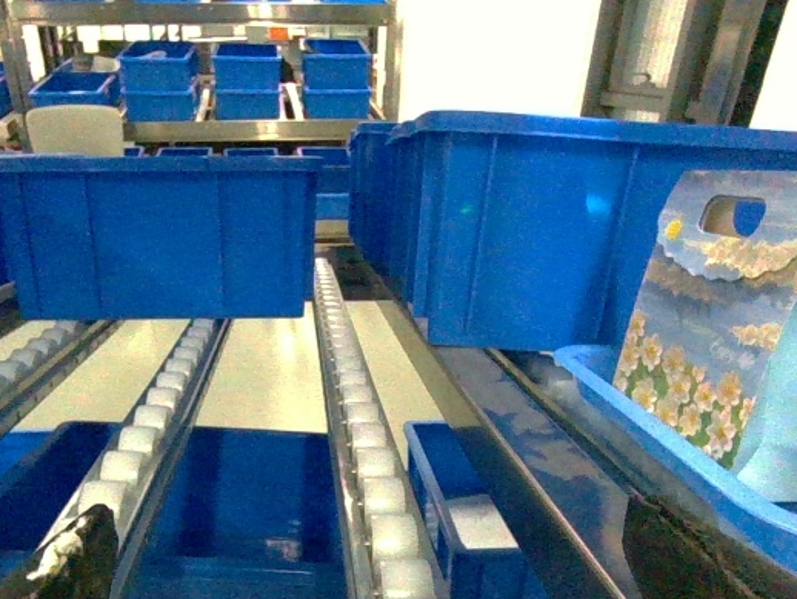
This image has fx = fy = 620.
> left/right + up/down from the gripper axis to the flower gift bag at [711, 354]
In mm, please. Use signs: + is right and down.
183, 74
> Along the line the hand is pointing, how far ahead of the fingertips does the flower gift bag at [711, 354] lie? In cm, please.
19.2
